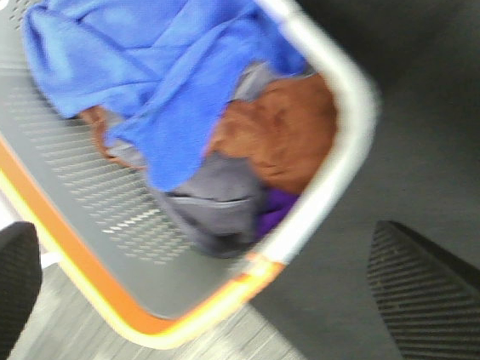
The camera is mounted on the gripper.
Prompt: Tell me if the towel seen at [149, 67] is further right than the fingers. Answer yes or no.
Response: no

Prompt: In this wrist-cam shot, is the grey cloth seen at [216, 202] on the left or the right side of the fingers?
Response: right

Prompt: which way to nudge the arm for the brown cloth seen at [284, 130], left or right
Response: right

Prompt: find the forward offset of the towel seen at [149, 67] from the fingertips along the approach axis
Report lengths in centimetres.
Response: 31.8

